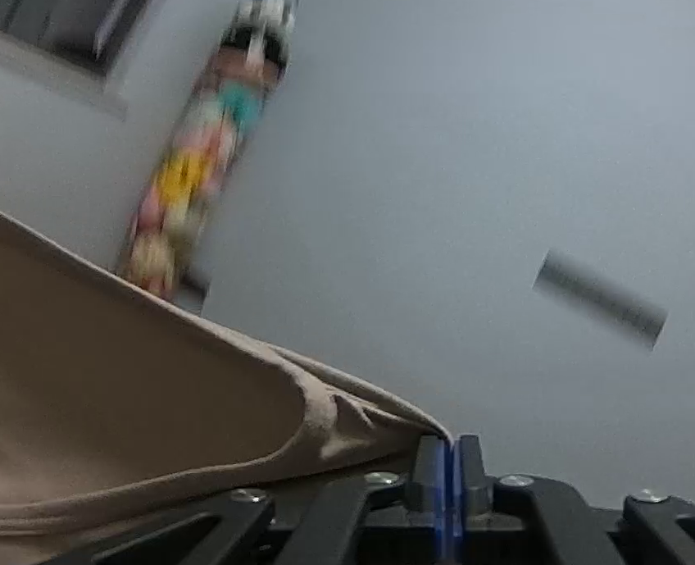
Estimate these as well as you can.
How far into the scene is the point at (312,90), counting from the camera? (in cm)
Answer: 218.0 cm from the camera.
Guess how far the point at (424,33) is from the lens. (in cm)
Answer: It's roughly 204.1 cm from the lens.
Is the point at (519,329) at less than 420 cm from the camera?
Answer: yep
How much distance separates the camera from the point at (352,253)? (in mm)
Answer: About 2060 mm.
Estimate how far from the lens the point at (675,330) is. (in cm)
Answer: Roughly 165.9 cm from the viewpoint.
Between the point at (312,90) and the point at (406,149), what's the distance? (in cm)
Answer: Estimated: 44.5 cm.
